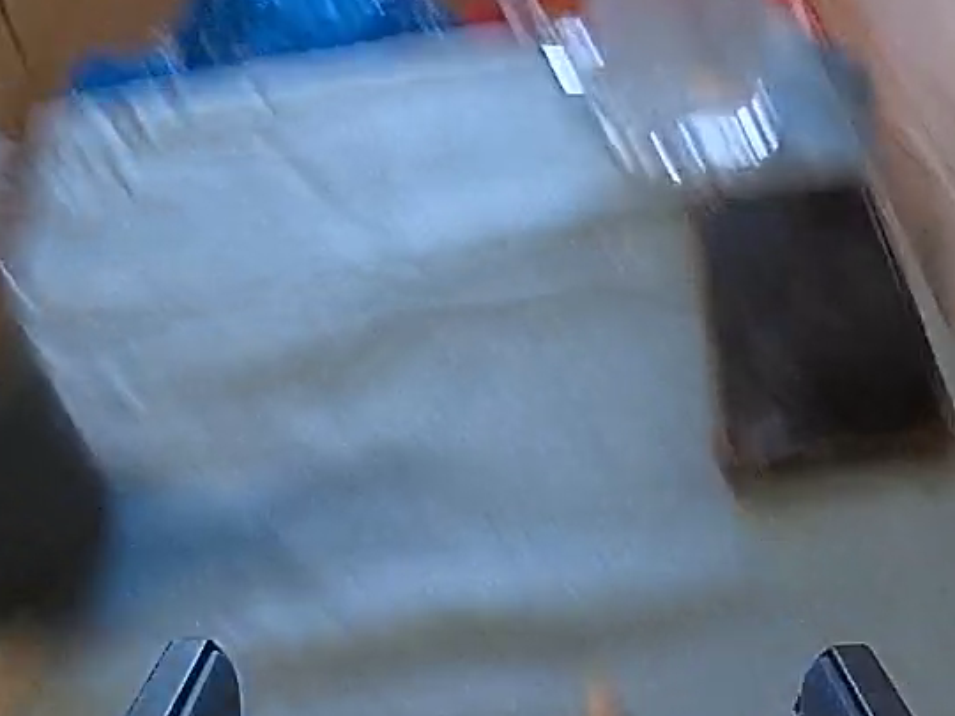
Operator: need width of the dark phone @ (825, 372)
[1] 0.236m [2] 0.076m [3] 0.134m
Robot: [2]
Operator: i need the depth for the cloth @ (363, 324)
[1] 0.420m [2] 0.283m
Robot: [1]
